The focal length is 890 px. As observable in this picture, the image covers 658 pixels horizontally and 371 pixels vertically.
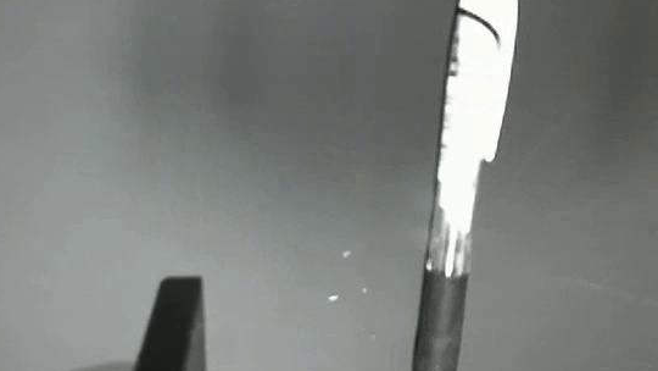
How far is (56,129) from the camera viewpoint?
0.738 feet

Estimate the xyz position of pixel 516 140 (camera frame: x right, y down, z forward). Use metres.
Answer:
(0.047, -0.011, 0.230)

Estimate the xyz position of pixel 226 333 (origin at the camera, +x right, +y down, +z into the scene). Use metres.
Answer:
(-0.028, 0.041, 0.243)

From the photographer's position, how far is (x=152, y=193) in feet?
0.757

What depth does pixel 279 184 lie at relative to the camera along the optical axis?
231 millimetres

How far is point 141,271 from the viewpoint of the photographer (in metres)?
0.237

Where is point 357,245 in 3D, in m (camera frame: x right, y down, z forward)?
(0.007, 0.016, 0.237)

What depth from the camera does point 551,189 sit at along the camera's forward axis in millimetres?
234

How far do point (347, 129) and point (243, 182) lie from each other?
30mm

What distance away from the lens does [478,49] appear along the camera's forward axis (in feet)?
0.723

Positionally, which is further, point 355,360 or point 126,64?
point 355,360

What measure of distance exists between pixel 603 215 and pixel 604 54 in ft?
0.137

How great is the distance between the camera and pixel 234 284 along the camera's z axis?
0.239 metres

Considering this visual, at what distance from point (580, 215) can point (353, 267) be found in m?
0.060

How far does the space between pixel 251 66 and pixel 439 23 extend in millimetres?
47

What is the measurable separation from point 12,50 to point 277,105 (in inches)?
2.64

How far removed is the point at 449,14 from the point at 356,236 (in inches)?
2.41

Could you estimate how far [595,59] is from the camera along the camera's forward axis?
225 millimetres

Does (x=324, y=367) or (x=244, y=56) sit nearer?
(x=244, y=56)

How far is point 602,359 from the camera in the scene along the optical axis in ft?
0.814
